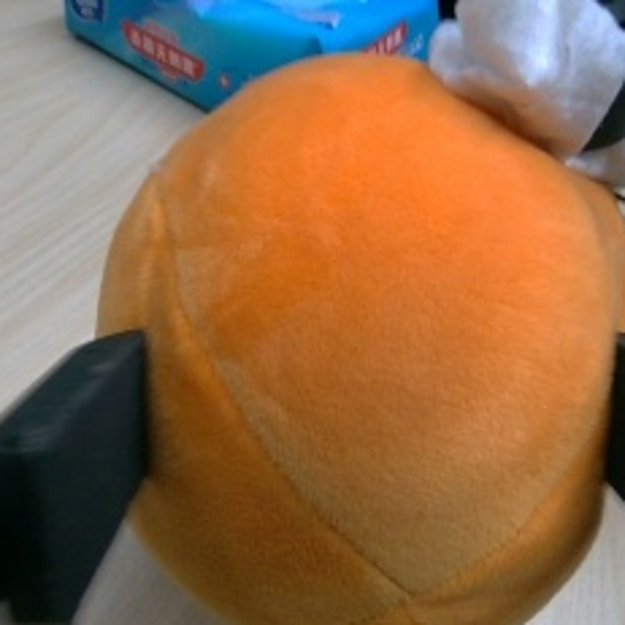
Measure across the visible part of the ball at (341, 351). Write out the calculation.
True size ≈ 6.6 cm
Edges: (150, 351), (612, 351)
Apparent size = 612 - 150 = 462 px
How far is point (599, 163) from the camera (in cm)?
11.4
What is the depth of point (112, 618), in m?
0.14
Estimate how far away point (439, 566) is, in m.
0.07
